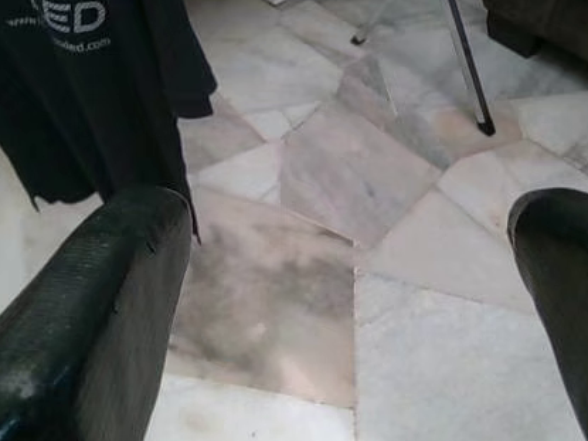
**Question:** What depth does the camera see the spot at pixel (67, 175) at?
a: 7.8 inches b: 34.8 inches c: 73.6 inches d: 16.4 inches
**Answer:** b

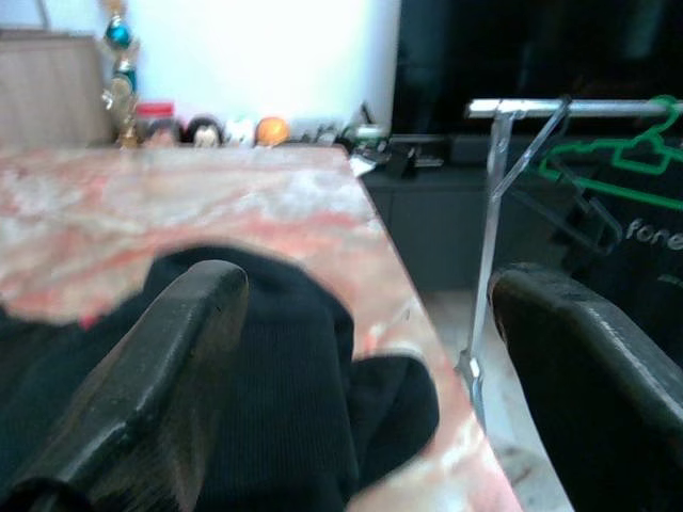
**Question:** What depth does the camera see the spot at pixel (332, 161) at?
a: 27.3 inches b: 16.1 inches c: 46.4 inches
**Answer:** a

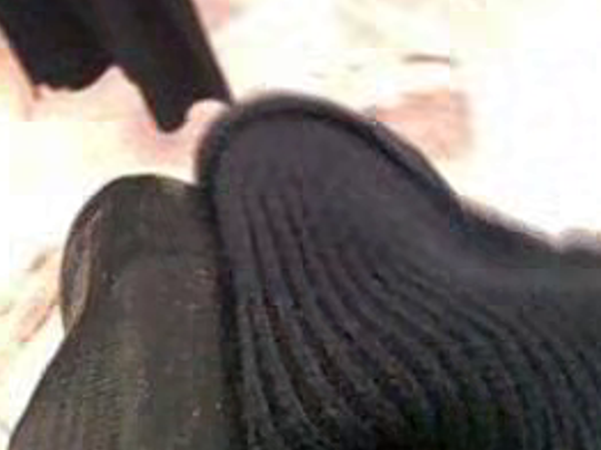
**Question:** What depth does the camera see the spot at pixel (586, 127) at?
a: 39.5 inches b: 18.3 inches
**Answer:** a

